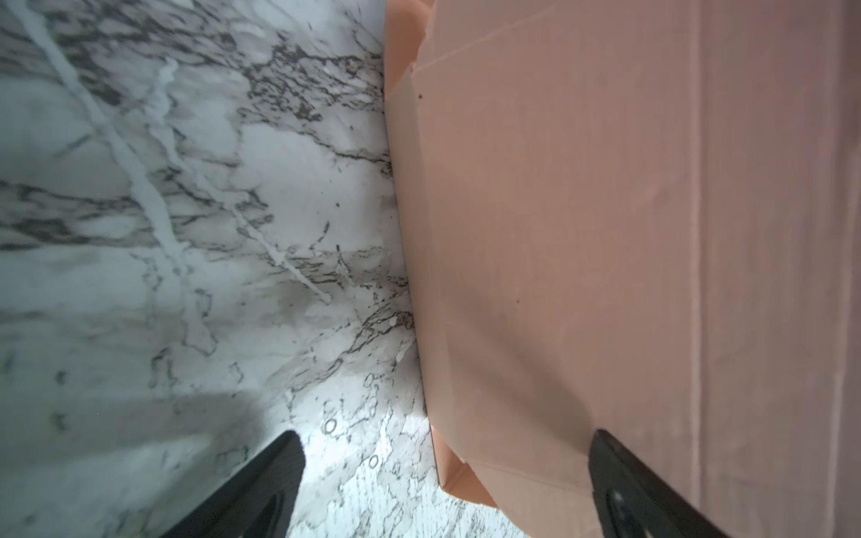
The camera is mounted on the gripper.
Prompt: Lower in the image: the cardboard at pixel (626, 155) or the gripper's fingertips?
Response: The gripper's fingertips

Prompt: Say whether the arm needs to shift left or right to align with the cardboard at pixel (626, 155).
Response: Right

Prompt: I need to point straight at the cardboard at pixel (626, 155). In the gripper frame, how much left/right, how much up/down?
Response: 4.7cm to the right / 7.9cm up

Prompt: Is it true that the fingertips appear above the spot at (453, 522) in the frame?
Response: Yes

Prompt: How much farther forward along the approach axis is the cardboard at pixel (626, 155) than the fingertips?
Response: Around 1.9cm

